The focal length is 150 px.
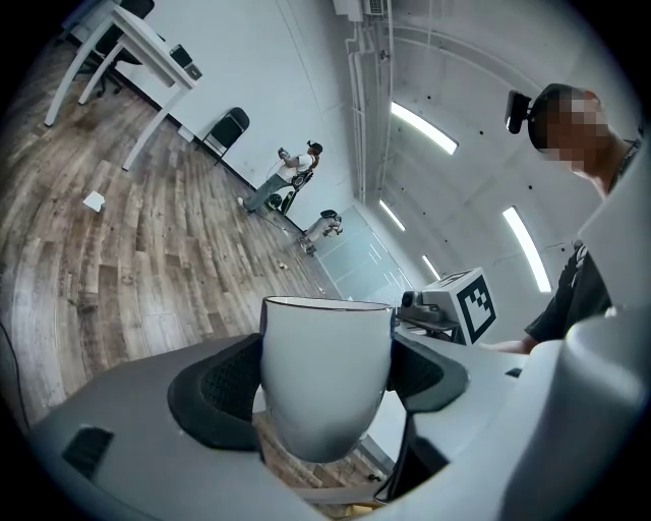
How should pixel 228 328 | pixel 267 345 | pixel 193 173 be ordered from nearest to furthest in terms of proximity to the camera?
1. pixel 267 345
2. pixel 228 328
3. pixel 193 173

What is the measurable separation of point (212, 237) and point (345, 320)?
5.236 feet

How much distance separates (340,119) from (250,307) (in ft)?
13.210

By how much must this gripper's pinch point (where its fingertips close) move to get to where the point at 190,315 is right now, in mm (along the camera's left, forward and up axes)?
(792, 570, -272)

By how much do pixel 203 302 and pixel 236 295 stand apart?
1.056 feet

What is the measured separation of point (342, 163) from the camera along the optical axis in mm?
4011

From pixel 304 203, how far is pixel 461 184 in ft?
13.720

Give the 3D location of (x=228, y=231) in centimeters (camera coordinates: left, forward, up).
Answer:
(110.1, 152.4, 31.1)

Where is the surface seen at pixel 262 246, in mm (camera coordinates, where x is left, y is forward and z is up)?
(939, 2137, 185)

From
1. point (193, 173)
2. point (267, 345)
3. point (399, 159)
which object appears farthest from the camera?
point (399, 159)

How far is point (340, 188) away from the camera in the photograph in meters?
4.952

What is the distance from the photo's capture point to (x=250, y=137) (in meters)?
2.239

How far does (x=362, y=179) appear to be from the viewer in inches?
177.14

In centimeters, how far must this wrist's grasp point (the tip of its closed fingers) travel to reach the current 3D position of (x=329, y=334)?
6.2

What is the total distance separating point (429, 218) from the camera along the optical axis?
414.6cm

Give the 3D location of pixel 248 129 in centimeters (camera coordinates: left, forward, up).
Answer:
(141.0, 208.6, 233.0)

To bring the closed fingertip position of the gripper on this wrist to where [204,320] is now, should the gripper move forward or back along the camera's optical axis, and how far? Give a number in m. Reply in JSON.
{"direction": "forward", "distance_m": 0.642}

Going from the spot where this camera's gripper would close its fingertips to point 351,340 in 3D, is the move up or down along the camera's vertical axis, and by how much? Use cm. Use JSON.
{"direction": "up", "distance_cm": 2.2}

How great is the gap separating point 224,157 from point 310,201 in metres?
2.897

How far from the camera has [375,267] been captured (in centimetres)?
540.1

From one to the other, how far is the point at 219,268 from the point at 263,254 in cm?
91.6

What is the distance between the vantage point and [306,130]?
8.825 feet

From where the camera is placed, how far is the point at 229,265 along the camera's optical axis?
1.260 m

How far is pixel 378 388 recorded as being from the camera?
63mm

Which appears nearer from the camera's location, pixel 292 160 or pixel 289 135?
pixel 292 160

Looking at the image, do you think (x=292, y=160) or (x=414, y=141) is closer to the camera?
(x=292, y=160)
